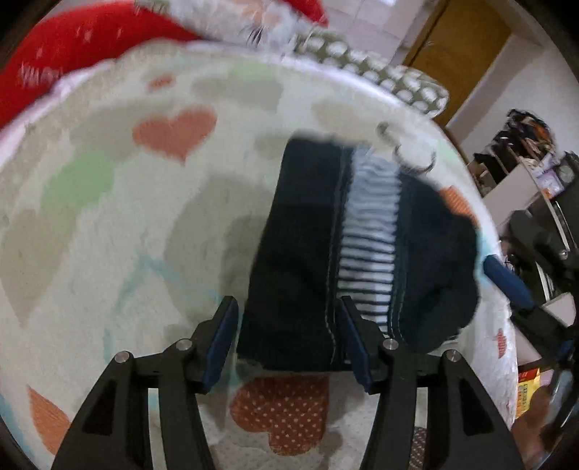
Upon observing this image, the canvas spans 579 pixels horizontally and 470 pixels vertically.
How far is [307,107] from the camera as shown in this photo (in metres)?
0.248

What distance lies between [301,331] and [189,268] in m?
0.076

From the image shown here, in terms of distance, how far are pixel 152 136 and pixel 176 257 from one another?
0.134 m

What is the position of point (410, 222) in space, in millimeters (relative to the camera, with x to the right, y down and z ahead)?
(77, -13, 124)

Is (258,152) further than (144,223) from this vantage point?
Yes

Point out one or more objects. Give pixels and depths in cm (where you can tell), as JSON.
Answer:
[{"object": "cream bedspread", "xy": [108, 224], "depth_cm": 12.0}, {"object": "dotted grey-and-white pillow", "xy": [366, 61], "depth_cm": 36.2}, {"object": "red cushion", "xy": [83, 47]}, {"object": "dark navy pants", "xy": [300, 260], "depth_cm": 11.0}, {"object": "wooden door", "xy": [456, 47]}]

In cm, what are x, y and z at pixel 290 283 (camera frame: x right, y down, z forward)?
(0.2, 2.0, 10.7)

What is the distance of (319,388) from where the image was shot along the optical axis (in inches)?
4.39

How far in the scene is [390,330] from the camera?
0.343ft

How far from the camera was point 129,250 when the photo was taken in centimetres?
11.8

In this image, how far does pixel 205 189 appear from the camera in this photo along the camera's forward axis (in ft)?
0.504

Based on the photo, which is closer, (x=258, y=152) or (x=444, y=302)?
(x=444, y=302)

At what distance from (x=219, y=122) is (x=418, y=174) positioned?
0.249m

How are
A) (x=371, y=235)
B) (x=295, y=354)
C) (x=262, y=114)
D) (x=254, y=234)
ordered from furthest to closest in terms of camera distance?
(x=262, y=114), (x=254, y=234), (x=371, y=235), (x=295, y=354)

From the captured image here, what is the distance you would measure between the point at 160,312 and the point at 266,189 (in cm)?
11.6

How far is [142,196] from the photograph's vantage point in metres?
0.137

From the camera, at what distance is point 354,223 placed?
119 millimetres

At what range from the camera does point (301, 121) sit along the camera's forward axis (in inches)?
8.99
